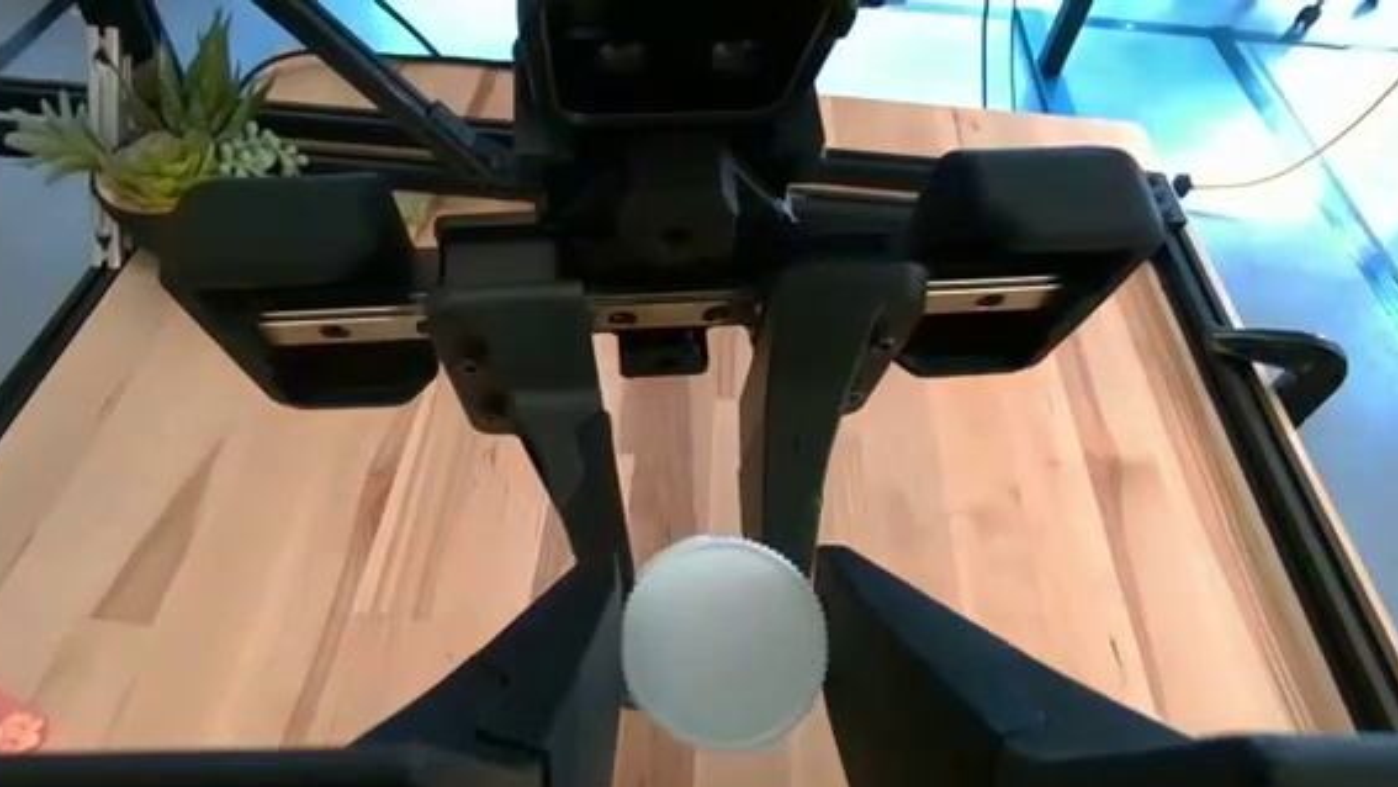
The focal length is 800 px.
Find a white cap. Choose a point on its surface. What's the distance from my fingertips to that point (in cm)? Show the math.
Where the fingertips would meet: at (727, 581), depth ≈ 10.9 cm
White cap: at (723, 620), depth ≈ 9.7 cm
Ahead = object depth − fingertip depth = 9.7 − 10.9 = -1.2 cm
Right of the fingertips ≈ -0.2 cm
Down from the fingertips ≈ 0.3 cm
Total distance = √(ahead² + right² + down²) = √((-1.2)² + (-0.2)² + 0.3²) = 1.3 cm
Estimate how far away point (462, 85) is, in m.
0.671
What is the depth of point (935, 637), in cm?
7.7
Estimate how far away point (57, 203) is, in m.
0.570
